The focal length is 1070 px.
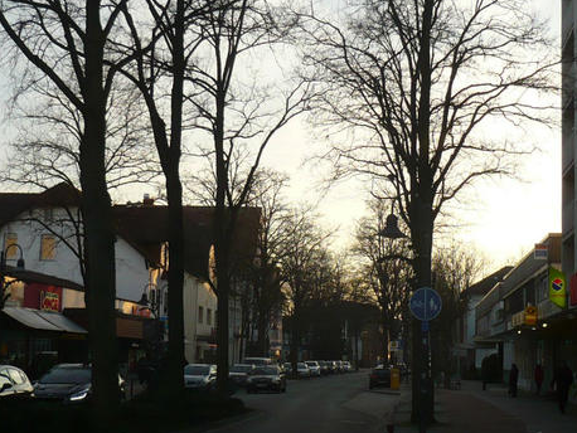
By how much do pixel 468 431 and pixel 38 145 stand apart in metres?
17.1

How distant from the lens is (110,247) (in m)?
20.3

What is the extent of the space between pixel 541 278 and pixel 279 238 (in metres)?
15.8

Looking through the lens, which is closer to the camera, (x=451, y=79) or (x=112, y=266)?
(x=112, y=266)

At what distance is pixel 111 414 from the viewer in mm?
19667

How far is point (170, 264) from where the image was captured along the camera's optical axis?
27.3m

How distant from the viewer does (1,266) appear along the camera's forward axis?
120 feet

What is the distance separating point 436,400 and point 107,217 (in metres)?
29.2

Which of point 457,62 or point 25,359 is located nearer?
point 457,62

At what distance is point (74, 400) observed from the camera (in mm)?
27493

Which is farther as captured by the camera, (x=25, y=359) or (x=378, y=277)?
(x=378, y=277)

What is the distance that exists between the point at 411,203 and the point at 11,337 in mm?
26011

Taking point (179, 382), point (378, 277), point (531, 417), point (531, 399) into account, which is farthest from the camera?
point (378, 277)

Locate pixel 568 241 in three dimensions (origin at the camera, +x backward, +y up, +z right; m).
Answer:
(-45.32, -1.05, 11.94)

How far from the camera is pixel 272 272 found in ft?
225

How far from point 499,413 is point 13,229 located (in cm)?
4346

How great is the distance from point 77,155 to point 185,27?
14.3m

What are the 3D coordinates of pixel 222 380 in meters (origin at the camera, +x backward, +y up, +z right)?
(-36.61, -5.58, -2.24)

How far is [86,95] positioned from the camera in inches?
783

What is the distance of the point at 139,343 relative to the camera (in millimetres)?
65315

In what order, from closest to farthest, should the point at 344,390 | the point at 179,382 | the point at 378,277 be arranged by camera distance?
the point at 179,382, the point at 344,390, the point at 378,277

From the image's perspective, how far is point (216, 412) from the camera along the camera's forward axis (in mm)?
28797

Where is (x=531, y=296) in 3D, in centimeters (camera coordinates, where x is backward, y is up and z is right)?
(-5833, -438, 1327)
